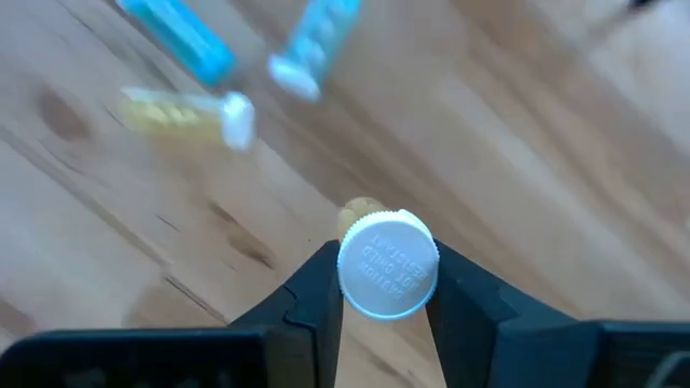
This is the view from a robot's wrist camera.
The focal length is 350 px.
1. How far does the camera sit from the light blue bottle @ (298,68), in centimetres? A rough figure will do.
Roughly 19 centimetres from the viewpoint.
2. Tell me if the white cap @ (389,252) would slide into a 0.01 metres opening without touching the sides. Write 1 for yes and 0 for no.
0
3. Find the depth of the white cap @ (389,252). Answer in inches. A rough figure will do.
Its depth is about 3 inches.
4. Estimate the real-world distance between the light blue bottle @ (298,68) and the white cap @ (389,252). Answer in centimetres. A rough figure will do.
About 14 centimetres, straight-line.
